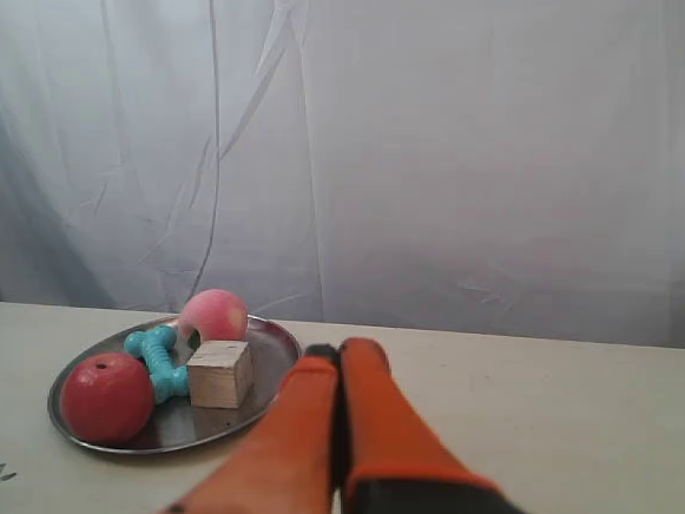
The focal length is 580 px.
> Depth to the cube near [221, 375], please. (Unit: millimetres)
590
> How far are the plate near [268, 363] and the point at [673, 495] from each other in millimetres?
406
> Checking: how far is the plate near [268, 363] from my camera right now in millimetres?
672
> How far do you reckon the point at [157, 366] is from the cube near [221, 375] in millimetres?
95
> Not the pixel distance, the real one: how far is the point at [103, 114] from the point at [535, 377] in millimetres?
728
> How far does the camera sit from the point at [103, 114] in millimetres?
900
> I'd like the distance from the camera to the point at [139, 179]. (Unit: millimetres)
922
> What is the direct line distance between the point at [68, 144] and the point at [244, 179] in millimetres?
308
